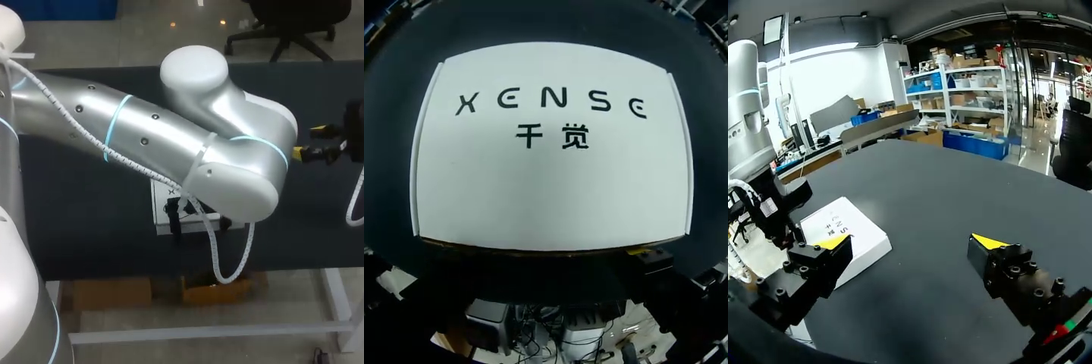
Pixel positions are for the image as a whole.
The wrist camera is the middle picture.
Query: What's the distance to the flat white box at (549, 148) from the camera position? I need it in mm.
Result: Roughly 90 mm.
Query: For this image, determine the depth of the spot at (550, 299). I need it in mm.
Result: I'd estimate 120 mm.
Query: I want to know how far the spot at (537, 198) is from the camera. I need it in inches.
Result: The camera is 3.6 in from the spot at (537, 198).
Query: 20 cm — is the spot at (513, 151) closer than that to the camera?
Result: yep
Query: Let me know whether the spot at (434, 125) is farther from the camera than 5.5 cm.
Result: yep
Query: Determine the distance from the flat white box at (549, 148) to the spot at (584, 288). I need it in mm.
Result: roughly 125 mm
